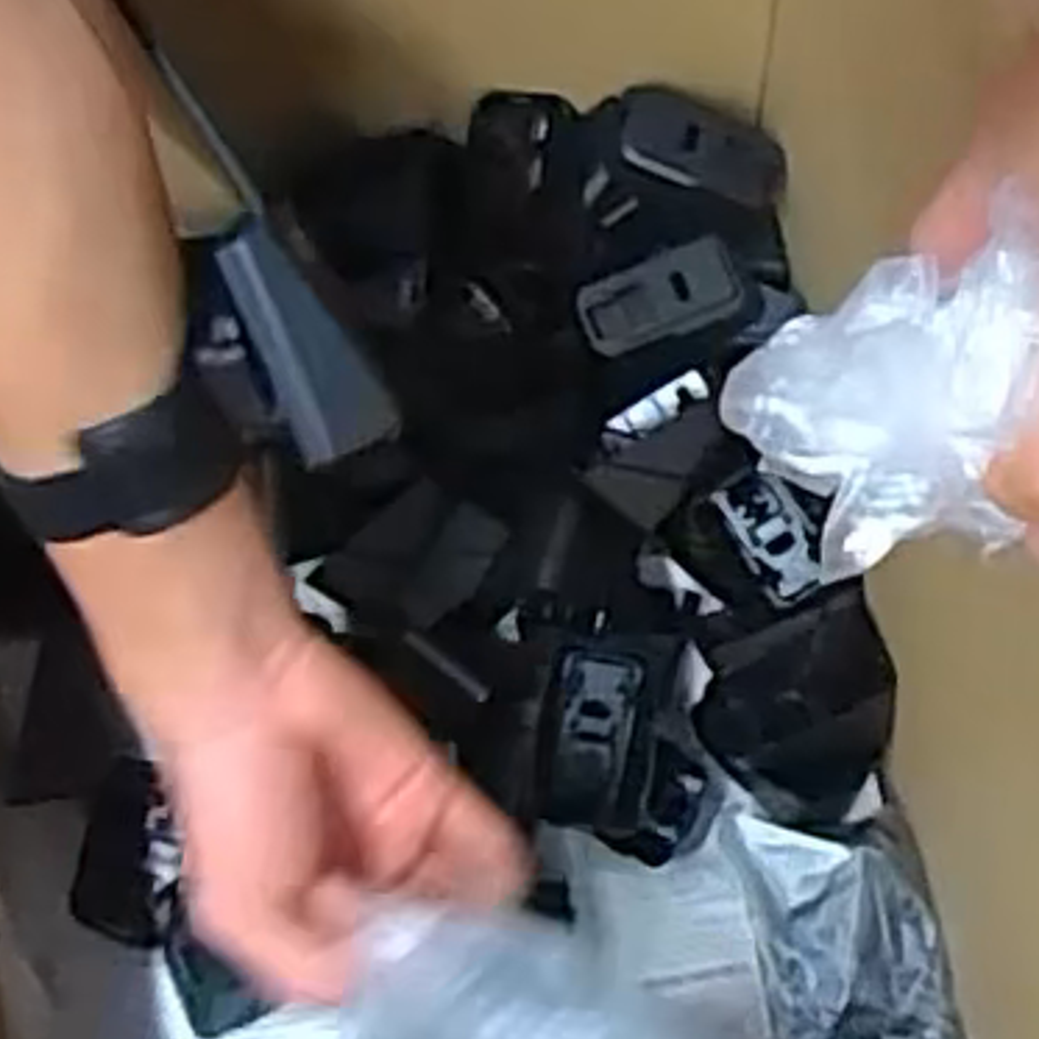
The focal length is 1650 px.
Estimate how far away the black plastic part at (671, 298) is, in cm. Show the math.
Edges: (582, 328), (740, 271)
True span ≈ 7.0 cm
Span in the image = √((740 − 582)² + (328 − 271)²) = 168 px
Depth = focal length × true span ÷ span in the image = 1650 × 7.0 ÷ 168 = 68.8 cm
